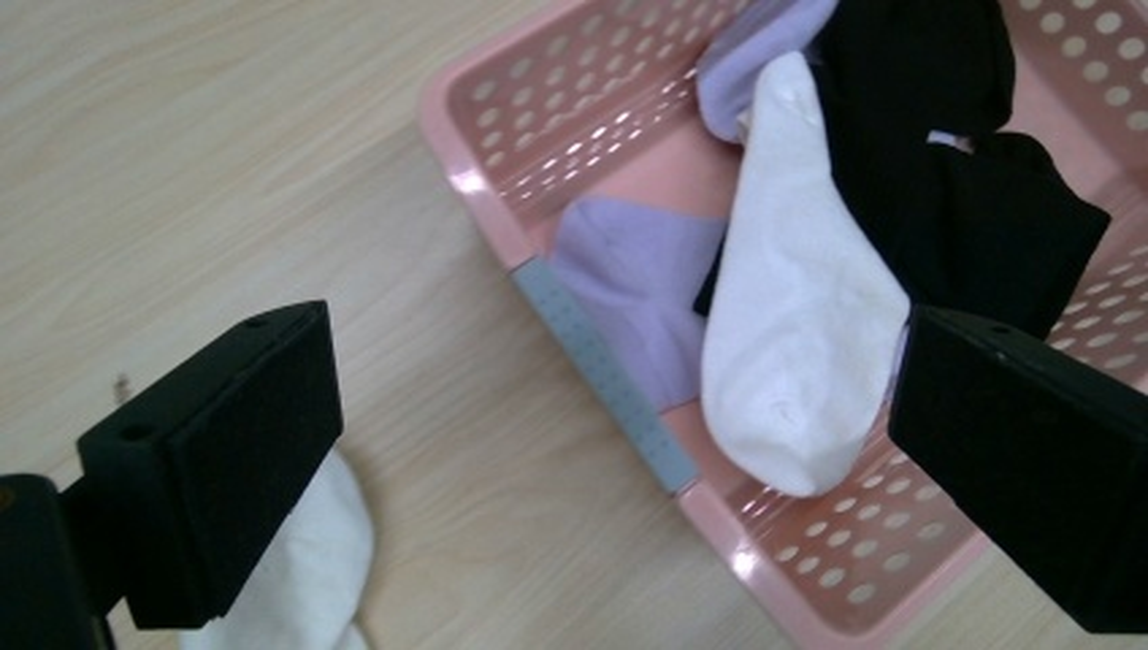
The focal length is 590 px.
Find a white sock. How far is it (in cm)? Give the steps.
Location: (810, 301)
Edge pixels: (724, 259), (904, 296)
Size in pixels = sqrt((904 - 724)^2 + (296 - 259)^2) = 184 px
True size: about 7.4 cm
Distance from the camera = focal length * true size / size in pixels = 590 * 7.4 / 184 = 23.7 cm
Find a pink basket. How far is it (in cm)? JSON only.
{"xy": [559, 115], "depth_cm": 24.5}
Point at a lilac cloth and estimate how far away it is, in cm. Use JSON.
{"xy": [632, 255], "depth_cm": 25.7}
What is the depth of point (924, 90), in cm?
26.8
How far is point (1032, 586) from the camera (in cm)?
25.2
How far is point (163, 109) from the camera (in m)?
0.260
